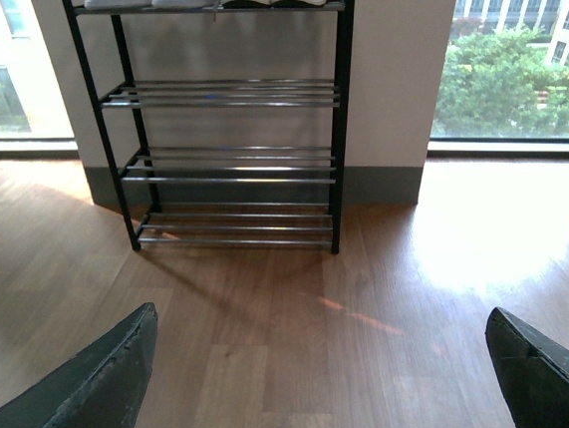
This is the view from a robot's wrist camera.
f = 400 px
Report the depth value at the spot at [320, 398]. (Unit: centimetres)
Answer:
around 64.2 cm
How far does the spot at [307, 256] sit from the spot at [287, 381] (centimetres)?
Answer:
around 34.4 cm
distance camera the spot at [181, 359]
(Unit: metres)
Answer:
around 0.714 m
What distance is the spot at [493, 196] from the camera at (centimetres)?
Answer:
around 118.1 cm
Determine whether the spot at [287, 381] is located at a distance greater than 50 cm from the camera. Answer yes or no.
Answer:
yes
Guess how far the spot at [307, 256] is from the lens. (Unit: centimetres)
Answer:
around 95.6 cm
